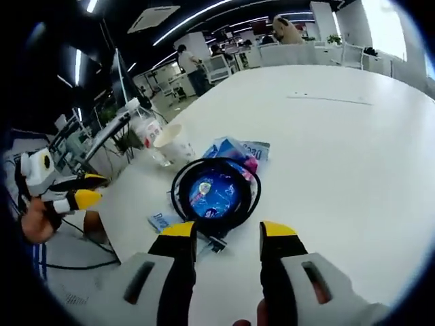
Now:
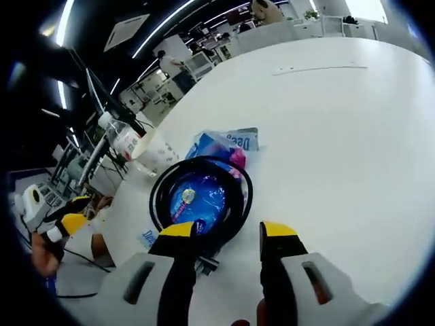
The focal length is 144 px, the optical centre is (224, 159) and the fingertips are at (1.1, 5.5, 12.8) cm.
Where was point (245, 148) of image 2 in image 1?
[257, 157]
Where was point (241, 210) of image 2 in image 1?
[248, 205]
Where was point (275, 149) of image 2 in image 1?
[281, 163]
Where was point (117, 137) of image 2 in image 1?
[141, 124]
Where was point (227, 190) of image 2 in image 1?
[238, 188]
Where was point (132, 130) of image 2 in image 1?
[156, 120]
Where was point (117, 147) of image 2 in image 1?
[139, 133]
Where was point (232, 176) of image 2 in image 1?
[244, 178]
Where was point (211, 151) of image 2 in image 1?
[229, 155]
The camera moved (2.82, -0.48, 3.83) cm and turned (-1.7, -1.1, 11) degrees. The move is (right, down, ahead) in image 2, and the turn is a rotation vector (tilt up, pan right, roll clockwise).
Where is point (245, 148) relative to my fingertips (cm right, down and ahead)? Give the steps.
In image 1: (257, 157)
Lens distortion: small
Corrected for the turn = (257, 157) rotated by (1.7, 1.1, -11) degrees = (259, 146)
Parallax in x = 259 − 245 = 14 px
Pixels from centre = 259 − 224 = 35 px
Depth = (focal length × move right − pixels from centre × move ahead) ÷ parallax = (144 × 2.82 − 35 × 3.83) ÷ 14 = (406.08 − 134.05) ÷ 14 = 272.03 ÷ 14 = 19.4 cm
Right of the camera = (x − centre x) × depth ÷ focal length = (245 − 224) × 19.4 ÷ 144 = 2.8 cm
Down from the camera = (y − centre y) × depth ÷ focal length = (148 − 159) × 19.4 ÷ 144 = -1.5 cm
Offset = (right, down, depth) − fingertips = (2.8, -1.5, 19.4) − (1.1, 5.5, 12.8) = (1.7, -7.0, 6.6) cm
Would the fingertips close on that exact spot? no
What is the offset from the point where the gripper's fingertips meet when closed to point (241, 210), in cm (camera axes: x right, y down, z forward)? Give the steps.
In image 1: (248, 205)
Lens distortion: too large to triangulate
Depth ≈ 13.0 cm
Right of the camera ≈ 1.6 cm
Down from the camera ≈ 4.9 cm
Offset = (right, down, depth) − fingertips = (1.6, 4.9, 13.0) − (1.1, 5.5, 12.8) = (0.5, -0.6, 0.2) cm
Would the fingertips close on that exact spot? yes
